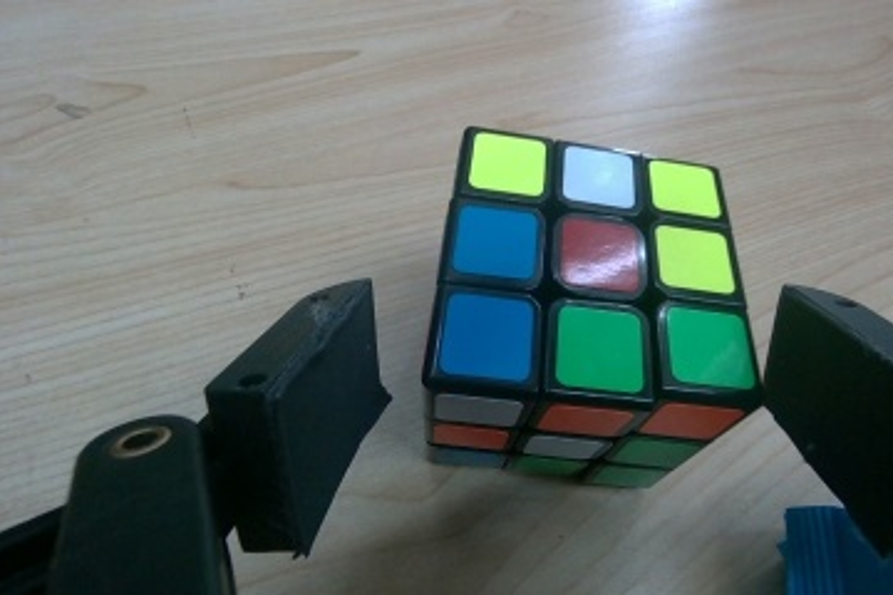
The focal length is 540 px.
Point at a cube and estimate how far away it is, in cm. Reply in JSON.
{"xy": [594, 318], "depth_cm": 8.0}
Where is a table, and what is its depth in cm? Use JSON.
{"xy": [184, 149], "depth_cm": 16.8}
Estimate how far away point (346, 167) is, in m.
0.17
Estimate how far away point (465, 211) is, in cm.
8.7
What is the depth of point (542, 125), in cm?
19.7
